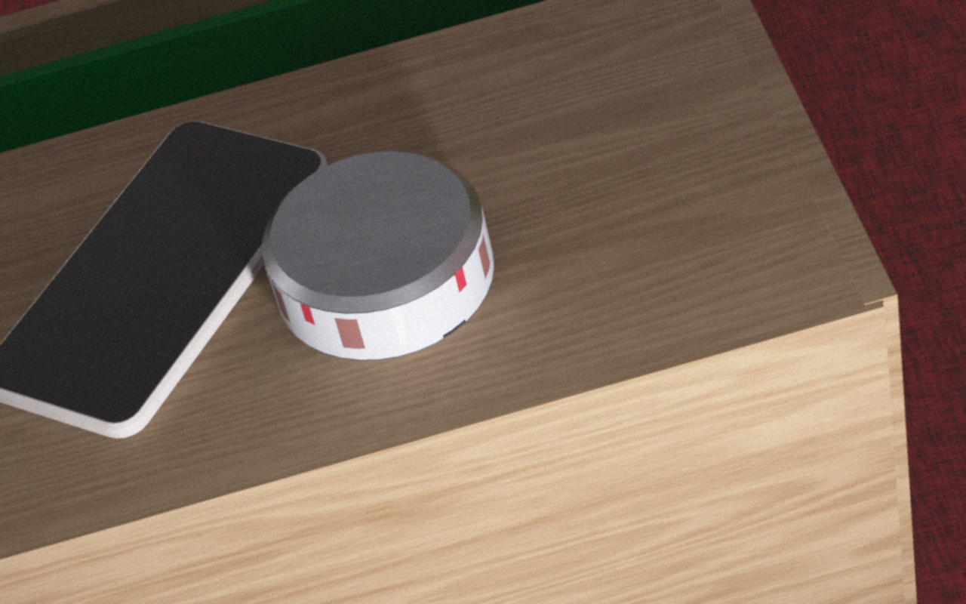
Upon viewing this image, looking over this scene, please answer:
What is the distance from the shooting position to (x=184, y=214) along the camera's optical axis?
3.255 ft

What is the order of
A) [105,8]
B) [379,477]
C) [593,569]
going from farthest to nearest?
[105,8] > [593,569] > [379,477]

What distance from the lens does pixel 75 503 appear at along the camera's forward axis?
907mm

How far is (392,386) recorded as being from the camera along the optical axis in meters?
0.921

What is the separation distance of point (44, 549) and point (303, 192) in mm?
168

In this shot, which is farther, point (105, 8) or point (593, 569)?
point (105, 8)

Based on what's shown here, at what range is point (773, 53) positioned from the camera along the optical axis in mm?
1011

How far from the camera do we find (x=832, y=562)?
39.70 inches

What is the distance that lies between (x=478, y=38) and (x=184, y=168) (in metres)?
0.139

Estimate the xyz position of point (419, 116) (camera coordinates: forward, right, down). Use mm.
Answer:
(1022, -26, -77)

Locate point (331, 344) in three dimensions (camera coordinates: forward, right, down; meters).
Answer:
(0.925, -0.057, 0.016)

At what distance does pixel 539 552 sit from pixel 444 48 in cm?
22.6

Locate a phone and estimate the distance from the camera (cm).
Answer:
[151, 280], 96.9 cm

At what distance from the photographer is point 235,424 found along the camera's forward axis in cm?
92.1

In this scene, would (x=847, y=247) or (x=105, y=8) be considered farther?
(x=105, y=8)

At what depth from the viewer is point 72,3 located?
1136mm

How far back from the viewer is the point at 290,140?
1.025 metres

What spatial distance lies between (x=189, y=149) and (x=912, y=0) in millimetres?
2393
